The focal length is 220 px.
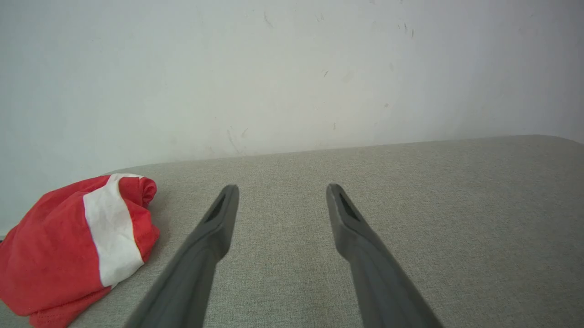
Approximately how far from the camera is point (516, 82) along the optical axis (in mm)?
530

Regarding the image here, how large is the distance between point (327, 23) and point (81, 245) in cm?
50.3

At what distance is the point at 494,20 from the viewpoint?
446 millimetres

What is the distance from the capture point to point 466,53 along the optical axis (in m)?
0.48

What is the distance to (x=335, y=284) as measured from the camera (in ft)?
0.70

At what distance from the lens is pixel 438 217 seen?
10.47 inches

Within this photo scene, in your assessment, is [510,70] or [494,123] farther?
[494,123]

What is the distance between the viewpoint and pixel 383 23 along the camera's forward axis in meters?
0.44

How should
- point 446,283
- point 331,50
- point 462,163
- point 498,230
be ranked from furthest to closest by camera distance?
point 331,50
point 462,163
point 498,230
point 446,283

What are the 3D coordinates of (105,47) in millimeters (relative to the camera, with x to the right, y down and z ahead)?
(-364, -218, 421)

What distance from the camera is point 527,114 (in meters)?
0.59

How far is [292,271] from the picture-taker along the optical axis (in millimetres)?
228

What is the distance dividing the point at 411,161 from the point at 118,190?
42.1 centimetres

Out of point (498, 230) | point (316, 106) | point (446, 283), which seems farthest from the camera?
point (316, 106)

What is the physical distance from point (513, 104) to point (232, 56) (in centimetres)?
72.4

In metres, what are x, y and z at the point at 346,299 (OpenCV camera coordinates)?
(0.052, 0.130, 0.204)

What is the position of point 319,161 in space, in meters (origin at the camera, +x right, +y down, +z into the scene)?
(0.051, 0.006, 0.399)

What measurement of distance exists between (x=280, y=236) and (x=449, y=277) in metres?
0.18

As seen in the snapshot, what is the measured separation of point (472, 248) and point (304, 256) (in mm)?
179

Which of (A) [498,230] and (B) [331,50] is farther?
(B) [331,50]

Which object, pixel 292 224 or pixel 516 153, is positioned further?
pixel 516 153

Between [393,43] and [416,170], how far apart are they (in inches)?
11.18

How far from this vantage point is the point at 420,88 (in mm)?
525
